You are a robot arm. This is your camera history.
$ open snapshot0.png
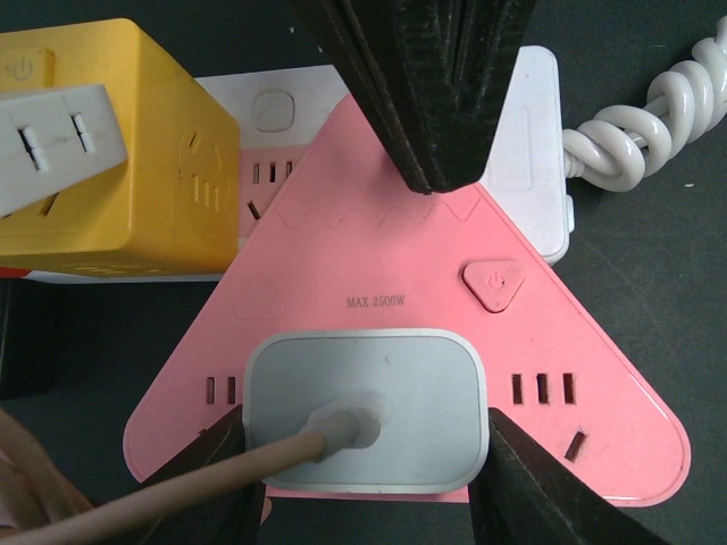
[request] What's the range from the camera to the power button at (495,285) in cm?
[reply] 12 cm.
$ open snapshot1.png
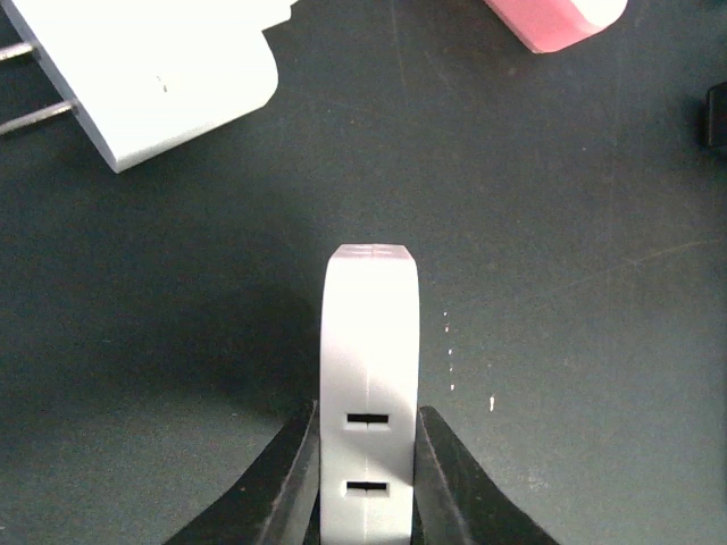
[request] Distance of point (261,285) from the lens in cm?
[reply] 13 cm.
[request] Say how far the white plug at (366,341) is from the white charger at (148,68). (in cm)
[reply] 7 cm.
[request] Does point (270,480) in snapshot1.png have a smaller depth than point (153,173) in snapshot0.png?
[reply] Yep.
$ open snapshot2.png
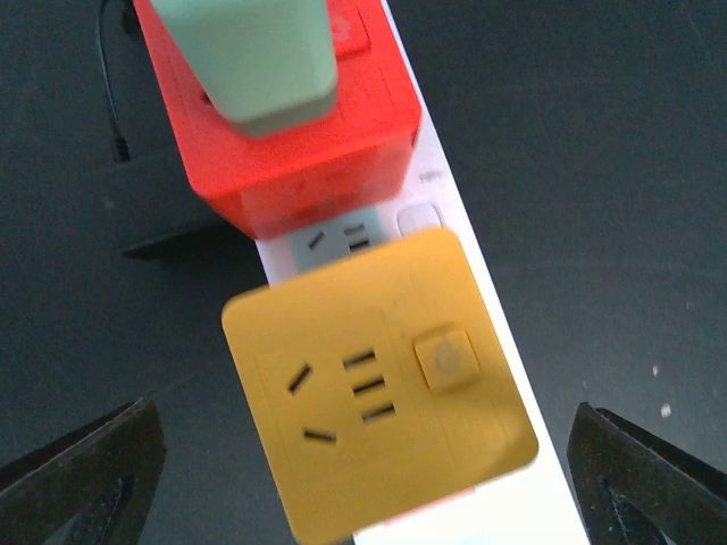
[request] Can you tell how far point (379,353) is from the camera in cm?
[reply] 10 cm.
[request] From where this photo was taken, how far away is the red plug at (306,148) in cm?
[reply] 11 cm.
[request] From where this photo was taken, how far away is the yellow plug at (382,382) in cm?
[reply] 10 cm.
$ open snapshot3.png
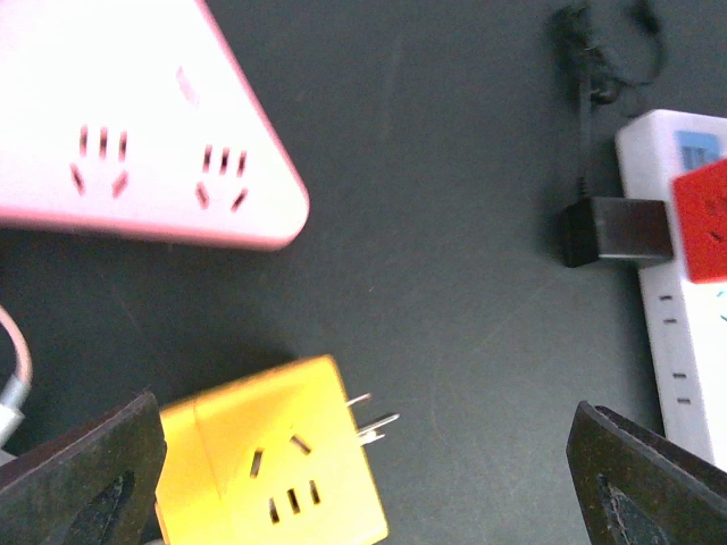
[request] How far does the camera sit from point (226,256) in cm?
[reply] 20 cm.
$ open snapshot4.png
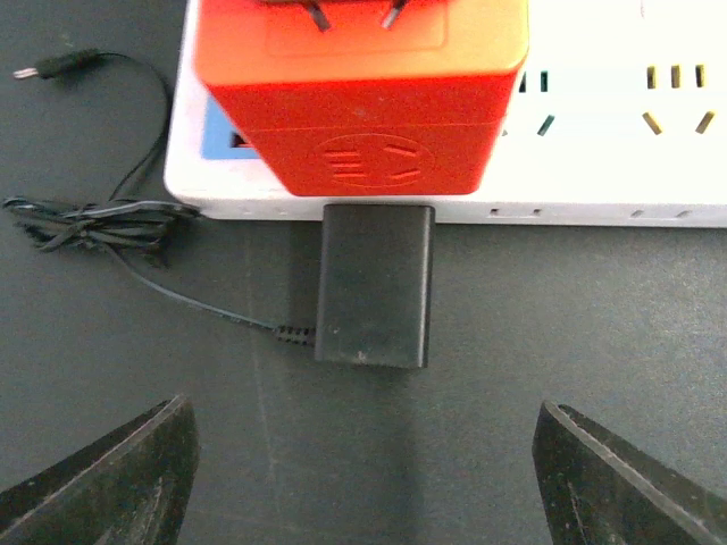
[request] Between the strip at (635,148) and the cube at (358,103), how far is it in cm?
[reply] 9 cm.
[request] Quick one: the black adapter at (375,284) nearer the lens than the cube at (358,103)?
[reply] Nope.
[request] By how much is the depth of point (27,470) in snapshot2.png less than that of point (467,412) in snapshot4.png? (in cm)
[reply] 8 cm.
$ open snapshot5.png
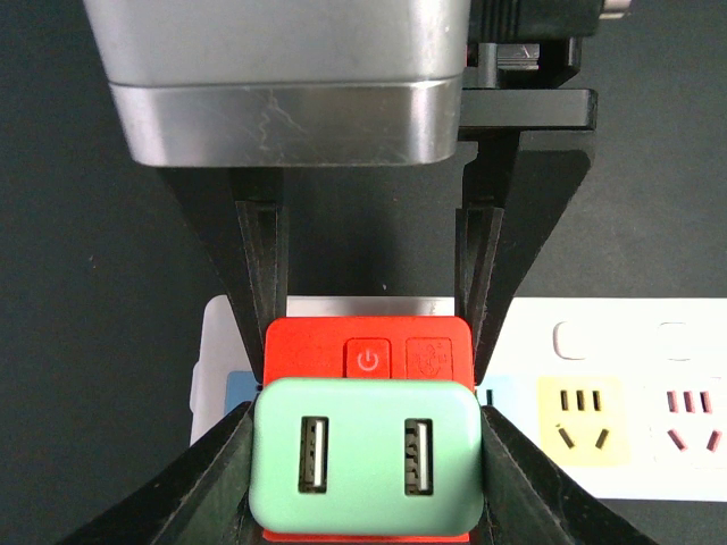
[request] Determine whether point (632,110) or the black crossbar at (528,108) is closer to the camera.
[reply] The black crossbar at (528,108).
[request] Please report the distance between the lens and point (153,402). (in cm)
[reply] 22 cm.
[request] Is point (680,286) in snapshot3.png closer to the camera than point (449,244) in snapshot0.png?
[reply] Nope.
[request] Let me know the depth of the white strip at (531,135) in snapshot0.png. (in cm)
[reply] 15 cm.
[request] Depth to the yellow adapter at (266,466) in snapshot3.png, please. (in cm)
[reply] 13 cm.
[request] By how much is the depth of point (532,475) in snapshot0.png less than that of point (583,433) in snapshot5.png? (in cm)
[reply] 11 cm.
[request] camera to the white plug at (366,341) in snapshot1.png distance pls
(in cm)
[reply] 8 cm.
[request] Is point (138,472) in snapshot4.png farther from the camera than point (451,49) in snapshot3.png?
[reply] Nope.
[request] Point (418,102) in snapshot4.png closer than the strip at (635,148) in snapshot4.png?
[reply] Yep.
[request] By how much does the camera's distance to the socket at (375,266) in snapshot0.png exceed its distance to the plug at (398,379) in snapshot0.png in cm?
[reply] 4 cm.
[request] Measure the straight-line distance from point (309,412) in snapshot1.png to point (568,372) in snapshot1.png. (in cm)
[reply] 14 cm.
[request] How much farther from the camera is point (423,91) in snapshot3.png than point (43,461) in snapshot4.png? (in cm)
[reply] 8 cm.
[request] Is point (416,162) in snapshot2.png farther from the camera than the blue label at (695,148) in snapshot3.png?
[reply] Nope.
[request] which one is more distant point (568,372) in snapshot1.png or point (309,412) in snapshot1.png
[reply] Point (568,372) in snapshot1.png.
